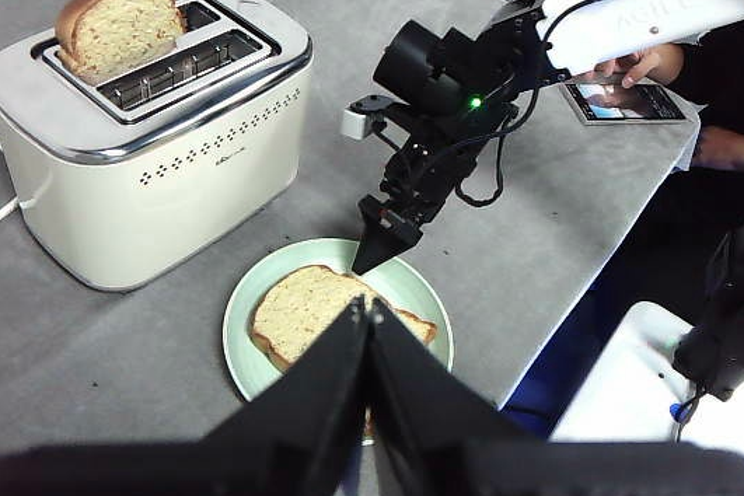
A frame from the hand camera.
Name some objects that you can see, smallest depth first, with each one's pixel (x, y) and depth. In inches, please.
- green plate: [251, 370]; 20.7 in
- bread slice: [301, 304]; 22.2 in

